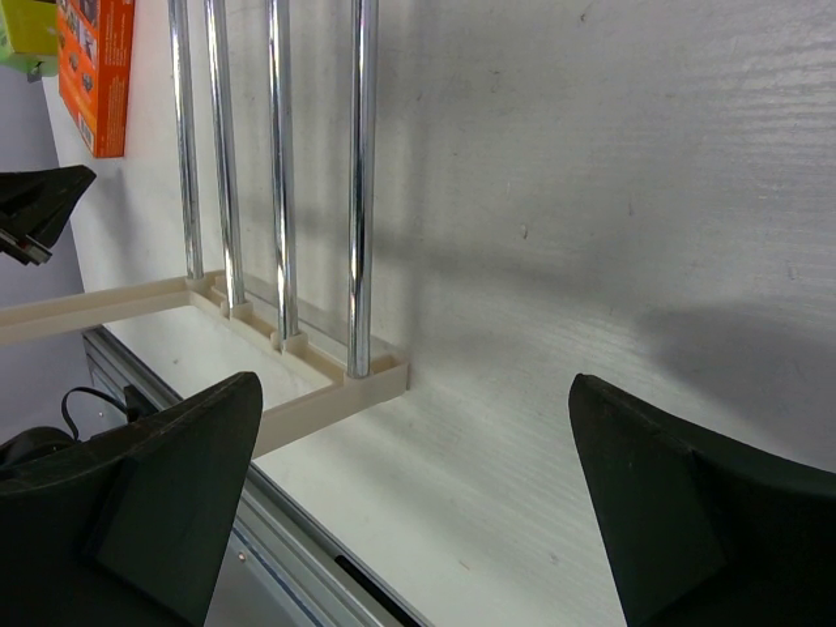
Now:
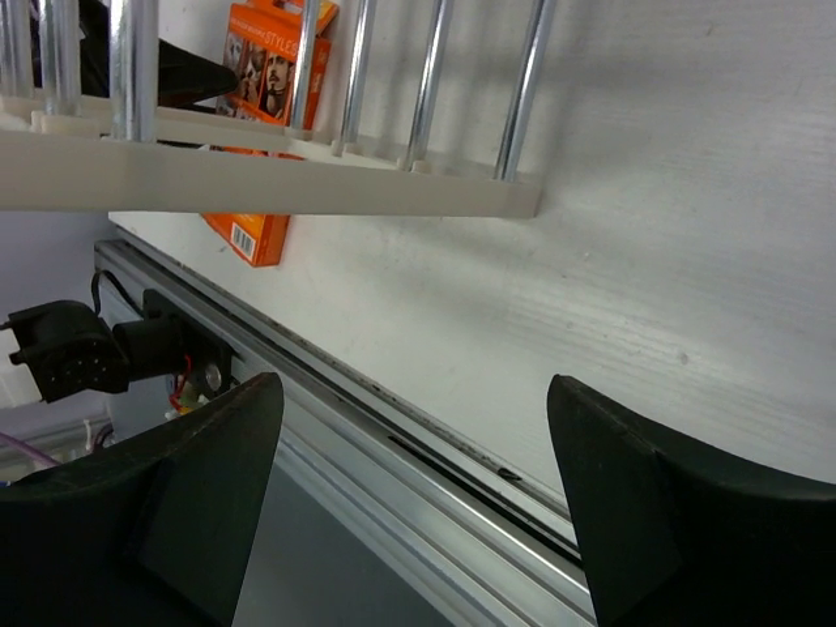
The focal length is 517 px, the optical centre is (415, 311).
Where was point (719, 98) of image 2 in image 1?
[544, 305]
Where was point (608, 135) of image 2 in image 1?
[455, 322]
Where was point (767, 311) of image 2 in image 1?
hidden
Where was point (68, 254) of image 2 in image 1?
[58, 348]
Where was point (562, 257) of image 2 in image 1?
[437, 435]
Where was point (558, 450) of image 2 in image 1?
on the gripper
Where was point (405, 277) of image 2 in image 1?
hidden
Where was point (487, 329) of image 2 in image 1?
[389, 488]
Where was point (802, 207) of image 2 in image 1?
hidden
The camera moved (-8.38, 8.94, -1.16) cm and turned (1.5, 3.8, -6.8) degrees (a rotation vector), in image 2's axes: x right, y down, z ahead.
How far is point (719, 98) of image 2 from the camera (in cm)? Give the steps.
Match in image 1: (544, 305)
Lens distortion: small
With the camera's turn undone = (544, 305) rotated by (-1.5, -3.8, 6.8) degrees = (507, 332)
Disparity in y = 332 − 98 = 234 px
Pixels from centre = 332 − 311 = 21 px
Depth = (focal length × move down − pixels from centre × move ahead) / disparity = (517 × 8.94 − 21 × (-1.16)) / 234 = (4621.98 − (-24.36)) / 234 = 4646.34 / 234 = 19.9 cm
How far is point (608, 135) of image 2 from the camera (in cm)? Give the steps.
Match in image 1: (455, 322)
Lens distortion: small
With the camera's turn undone = (455, 322) rotated by (-1.5, -3.8, 6.8) degrees = (418, 338)
Disparity in y = 338 − 135 = 203 px
Pixels from centre = 338 − 311 = 27 px
Depth = (focal length × move down − pixels from centre × move ahead) / disparity = (517 × 8.94 − 27 × (-1.16)) / 203 = (4621.98 − (-31.32)) / 203 = 4653.3 / 203 = 22.9 cm
